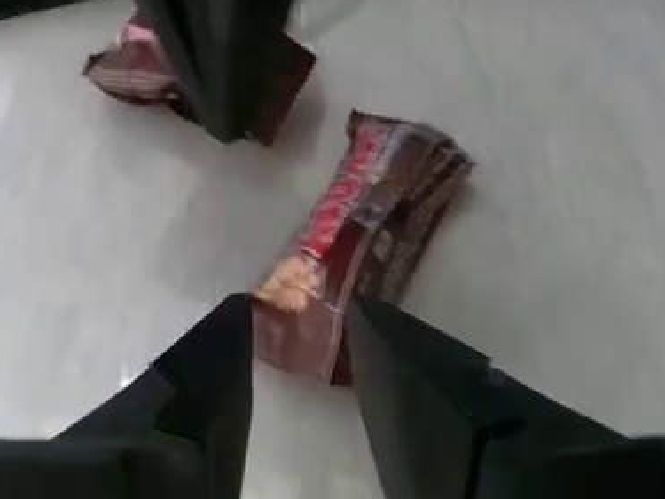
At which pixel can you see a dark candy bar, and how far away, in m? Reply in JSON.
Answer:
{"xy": [360, 233], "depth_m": 0.155}

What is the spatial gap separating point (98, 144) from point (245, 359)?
17.9 cm

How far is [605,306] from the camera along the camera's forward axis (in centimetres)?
17.3

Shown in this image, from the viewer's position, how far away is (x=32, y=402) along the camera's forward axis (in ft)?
0.561

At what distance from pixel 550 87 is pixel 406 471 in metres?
0.178

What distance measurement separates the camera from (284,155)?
21.3 centimetres

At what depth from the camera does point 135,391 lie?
0.216 ft

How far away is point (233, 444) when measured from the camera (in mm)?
75

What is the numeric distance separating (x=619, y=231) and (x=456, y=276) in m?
0.050

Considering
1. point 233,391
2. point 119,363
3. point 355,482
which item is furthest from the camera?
point 119,363

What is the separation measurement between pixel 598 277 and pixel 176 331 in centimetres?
12.7

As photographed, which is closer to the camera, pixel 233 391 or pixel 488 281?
pixel 233 391

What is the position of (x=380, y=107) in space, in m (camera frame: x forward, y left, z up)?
(0.222, -0.017, 0.054)

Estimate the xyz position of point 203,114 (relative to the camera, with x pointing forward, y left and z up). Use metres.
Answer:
(0.173, 0.040, 0.042)

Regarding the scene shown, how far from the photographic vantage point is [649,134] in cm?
20.4

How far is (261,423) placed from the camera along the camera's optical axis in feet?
0.536

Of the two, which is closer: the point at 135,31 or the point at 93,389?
the point at 93,389

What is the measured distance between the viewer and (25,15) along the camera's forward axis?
291 mm
